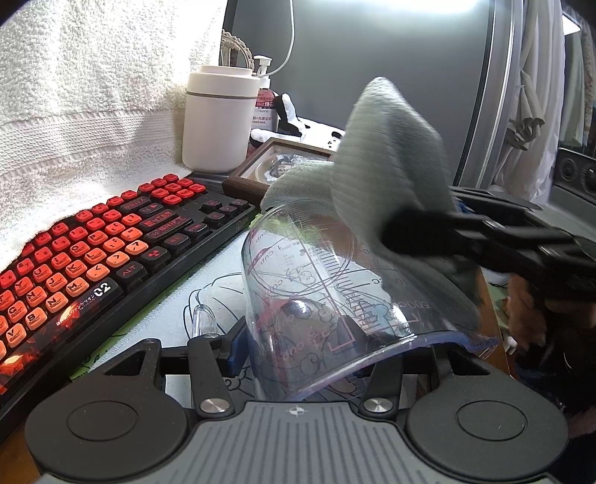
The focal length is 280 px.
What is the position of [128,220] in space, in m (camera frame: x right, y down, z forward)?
(-0.144, -0.032, 0.200)

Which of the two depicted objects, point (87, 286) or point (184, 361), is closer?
point (184, 361)

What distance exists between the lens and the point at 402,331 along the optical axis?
8.2 centimetres

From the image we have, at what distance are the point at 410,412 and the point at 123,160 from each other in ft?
1.113

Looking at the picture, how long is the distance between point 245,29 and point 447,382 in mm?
616

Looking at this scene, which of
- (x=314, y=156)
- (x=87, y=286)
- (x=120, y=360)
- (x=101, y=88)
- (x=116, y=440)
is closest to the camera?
(x=116, y=440)

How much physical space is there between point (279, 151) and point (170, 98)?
168mm

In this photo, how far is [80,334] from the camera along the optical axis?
0.114 metres

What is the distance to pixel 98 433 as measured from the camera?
42mm

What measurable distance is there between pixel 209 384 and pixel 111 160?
0.942 ft

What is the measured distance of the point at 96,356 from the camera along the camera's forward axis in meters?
0.121

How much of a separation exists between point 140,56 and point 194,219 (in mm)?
205

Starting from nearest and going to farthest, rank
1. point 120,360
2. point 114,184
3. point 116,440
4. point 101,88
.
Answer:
point 116,440 < point 120,360 < point 101,88 < point 114,184

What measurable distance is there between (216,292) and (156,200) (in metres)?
0.127

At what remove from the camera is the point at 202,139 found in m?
0.304

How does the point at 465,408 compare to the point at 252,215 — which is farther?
the point at 252,215

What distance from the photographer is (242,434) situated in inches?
2.05

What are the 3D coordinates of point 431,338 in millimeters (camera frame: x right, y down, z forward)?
(43, 26, 81)

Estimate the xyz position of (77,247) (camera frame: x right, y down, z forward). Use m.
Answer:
(-0.167, -0.008, 0.159)

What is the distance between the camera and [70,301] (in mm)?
124

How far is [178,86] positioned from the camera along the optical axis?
11.37 inches

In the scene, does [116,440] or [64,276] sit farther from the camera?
[64,276]

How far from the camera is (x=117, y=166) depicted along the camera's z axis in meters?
0.253
